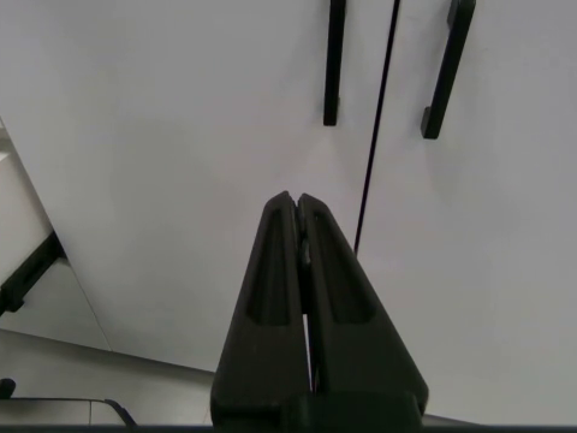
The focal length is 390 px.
Of the surface at (530, 374) and the white cabinet doors at (186, 156), the more remote from the camera is the surface at (530, 374).
The real-world distance between the surface at (398, 99) and the white cabinet doors at (186, 156) is approximately 20.6 centimeters.
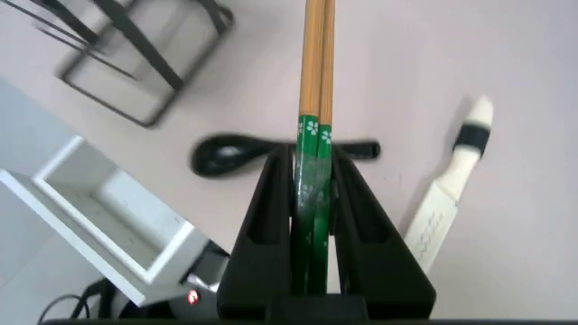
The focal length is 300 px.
Of the black spoon at (244, 153) and the surface at (200, 79), the more remote from the camera is the surface at (200, 79).
The real-world distance between the black spoon at (244, 153) and the white knife-like utensil at (447, 203) is approximately 16.9 centimeters.
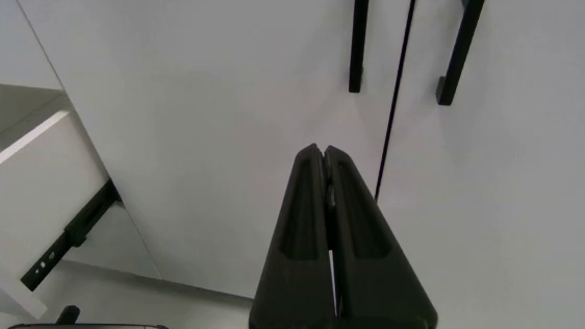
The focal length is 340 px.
Of the surface at (149, 208) and the surface at (214, 47), the more remote from the camera is the surface at (149, 208).
The real-world distance between the surface at (149, 208) and the white cabinet doors at (228, 114) is approximately 25.6 centimeters.
